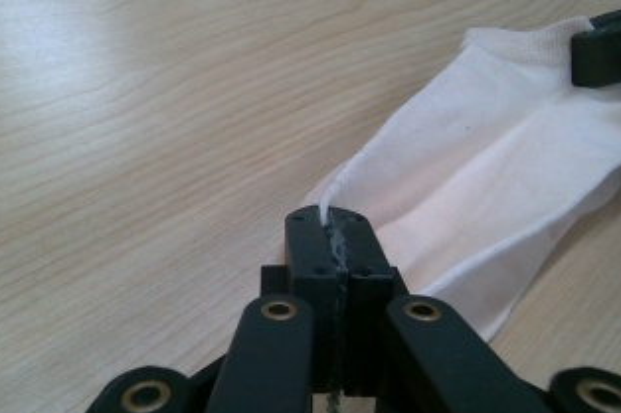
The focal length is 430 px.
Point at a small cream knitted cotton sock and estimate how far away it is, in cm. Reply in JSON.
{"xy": [489, 163], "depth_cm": 18.0}
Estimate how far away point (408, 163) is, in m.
0.164
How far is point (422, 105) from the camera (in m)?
0.169
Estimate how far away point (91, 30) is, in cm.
20.0
